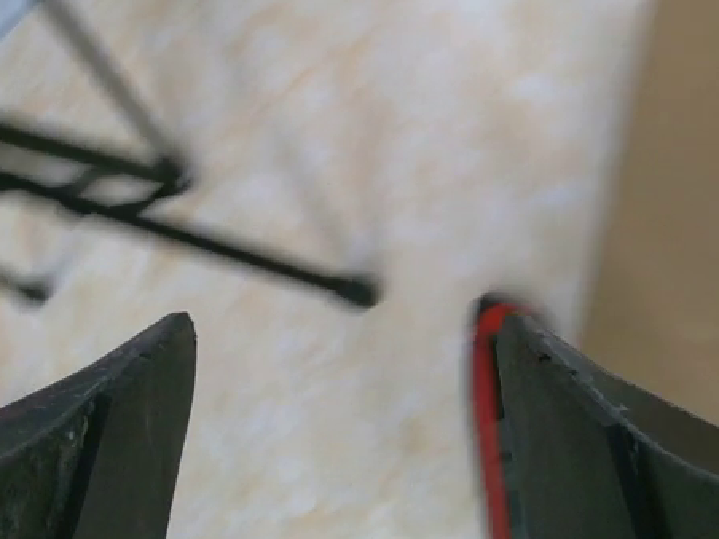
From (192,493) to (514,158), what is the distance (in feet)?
0.901

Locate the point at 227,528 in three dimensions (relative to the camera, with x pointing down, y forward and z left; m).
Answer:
(0.151, 0.410, 0.077)

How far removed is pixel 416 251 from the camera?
36.7 cm

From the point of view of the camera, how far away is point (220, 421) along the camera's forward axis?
42.0cm

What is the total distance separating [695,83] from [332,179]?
219mm

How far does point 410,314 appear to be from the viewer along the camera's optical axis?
365 millimetres

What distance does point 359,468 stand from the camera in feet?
1.219

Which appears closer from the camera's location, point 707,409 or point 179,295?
point 707,409

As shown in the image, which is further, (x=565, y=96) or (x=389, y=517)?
(x=389, y=517)

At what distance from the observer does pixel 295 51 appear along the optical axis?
41.9cm

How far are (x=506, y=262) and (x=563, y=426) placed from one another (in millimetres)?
240

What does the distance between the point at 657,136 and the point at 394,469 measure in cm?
21.8

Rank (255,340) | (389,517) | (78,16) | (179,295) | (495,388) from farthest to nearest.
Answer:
(78,16) > (179,295) > (255,340) > (389,517) > (495,388)

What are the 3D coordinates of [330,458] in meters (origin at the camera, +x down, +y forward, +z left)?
(0.102, 0.381, 0.016)

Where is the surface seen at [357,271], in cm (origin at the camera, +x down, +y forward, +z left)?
(0.1, 38.3, 0.1)

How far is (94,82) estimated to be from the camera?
51.0 cm

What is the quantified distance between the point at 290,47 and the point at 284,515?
0.907ft

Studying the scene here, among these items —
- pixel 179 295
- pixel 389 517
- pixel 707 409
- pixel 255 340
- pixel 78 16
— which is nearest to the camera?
pixel 707 409

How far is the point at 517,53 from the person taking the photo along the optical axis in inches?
13.71

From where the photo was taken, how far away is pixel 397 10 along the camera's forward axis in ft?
1.266

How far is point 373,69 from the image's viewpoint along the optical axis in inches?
15.36

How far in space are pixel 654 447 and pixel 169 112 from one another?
44.1 cm

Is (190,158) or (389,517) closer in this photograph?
(389,517)
